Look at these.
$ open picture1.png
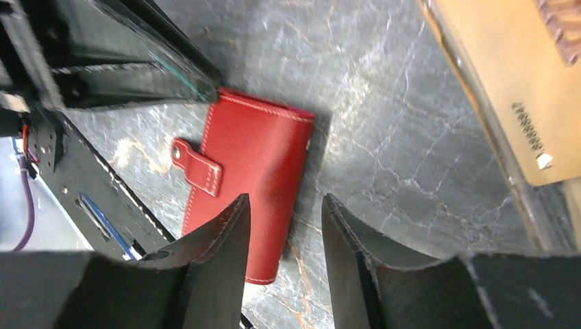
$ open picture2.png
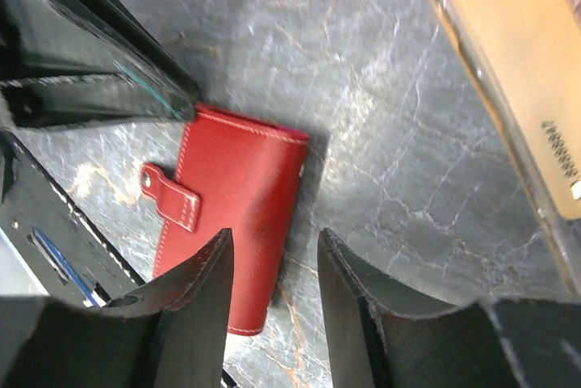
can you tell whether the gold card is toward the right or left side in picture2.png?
right
